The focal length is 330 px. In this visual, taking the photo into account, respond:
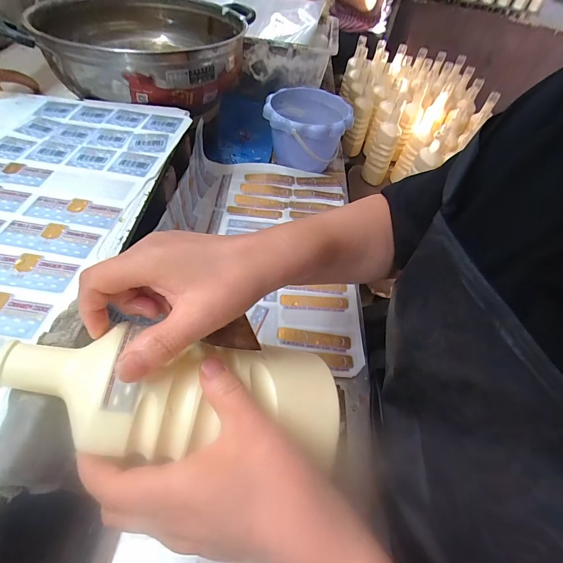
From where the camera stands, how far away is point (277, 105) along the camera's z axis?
1.977 ft

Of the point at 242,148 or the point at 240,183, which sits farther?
the point at 242,148

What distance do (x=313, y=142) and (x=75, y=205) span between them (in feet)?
1.253

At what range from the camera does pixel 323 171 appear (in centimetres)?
65.2

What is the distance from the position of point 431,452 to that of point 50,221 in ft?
1.322

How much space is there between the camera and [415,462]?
25.3 cm

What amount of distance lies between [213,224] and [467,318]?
40.8 cm

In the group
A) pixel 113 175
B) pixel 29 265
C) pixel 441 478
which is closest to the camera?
pixel 441 478

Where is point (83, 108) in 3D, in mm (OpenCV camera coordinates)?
(-281, -245, 461)

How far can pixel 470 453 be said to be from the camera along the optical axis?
217 mm

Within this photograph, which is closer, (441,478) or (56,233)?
(441,478)

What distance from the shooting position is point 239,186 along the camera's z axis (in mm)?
584

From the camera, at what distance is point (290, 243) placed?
241 mm

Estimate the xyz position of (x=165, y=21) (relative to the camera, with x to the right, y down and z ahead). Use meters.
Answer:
(-0.235, -0.527, 0.659)

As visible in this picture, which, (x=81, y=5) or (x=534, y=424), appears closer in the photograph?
(x=534, y=424)

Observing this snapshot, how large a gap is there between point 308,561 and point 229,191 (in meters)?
0.525

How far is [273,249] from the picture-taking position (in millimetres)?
227

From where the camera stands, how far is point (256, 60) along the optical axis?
750 millimetres

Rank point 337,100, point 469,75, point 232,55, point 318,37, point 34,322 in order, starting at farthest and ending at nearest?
point 469,75
point 318,37
point 337,100
point 232,55
point 34,322

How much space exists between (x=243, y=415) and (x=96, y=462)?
0.087 m

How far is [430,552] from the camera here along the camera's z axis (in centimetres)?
23.1

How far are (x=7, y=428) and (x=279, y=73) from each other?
2.758ft

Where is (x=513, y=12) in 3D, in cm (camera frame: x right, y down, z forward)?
(142.9, -165.7, 200.1)
